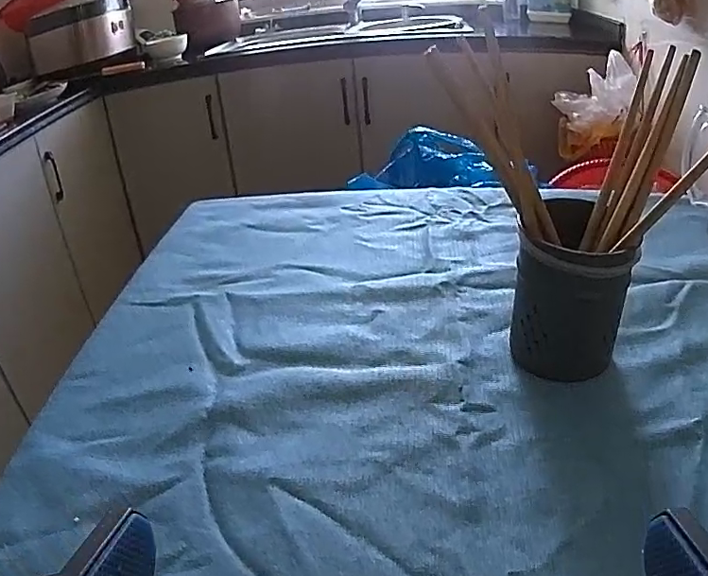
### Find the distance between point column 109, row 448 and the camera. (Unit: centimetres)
35.0 centimetres.

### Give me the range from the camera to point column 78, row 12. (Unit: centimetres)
137.5 centimetres.

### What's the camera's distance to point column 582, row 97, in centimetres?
125.9 centimetres.

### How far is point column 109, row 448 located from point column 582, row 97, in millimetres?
1277 millimetres.

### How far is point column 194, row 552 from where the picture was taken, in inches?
11.0 inches.

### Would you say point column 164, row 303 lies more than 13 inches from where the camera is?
Yes.

